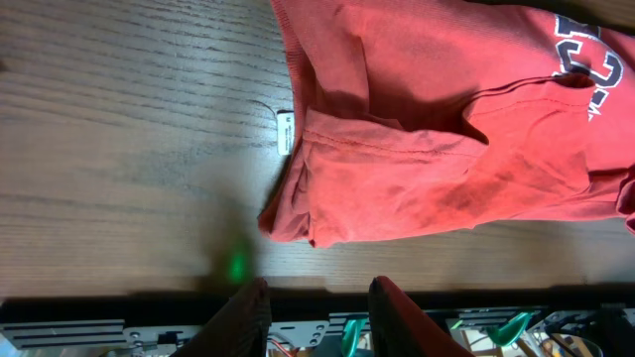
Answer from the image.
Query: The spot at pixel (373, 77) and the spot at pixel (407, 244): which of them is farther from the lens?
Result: spot at pixel (407, 244)
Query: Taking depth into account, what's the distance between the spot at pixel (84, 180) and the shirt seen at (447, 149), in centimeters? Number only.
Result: 22.7
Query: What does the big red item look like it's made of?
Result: soft fabric
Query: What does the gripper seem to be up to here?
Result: It seems to be handling or folding a red garment.
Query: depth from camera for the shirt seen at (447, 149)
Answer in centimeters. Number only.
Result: 17.7
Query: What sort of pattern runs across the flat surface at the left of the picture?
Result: wood grain lines
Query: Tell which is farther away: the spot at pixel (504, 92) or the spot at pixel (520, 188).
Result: spot at pixel (520, 188)
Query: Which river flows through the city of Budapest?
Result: the Danube
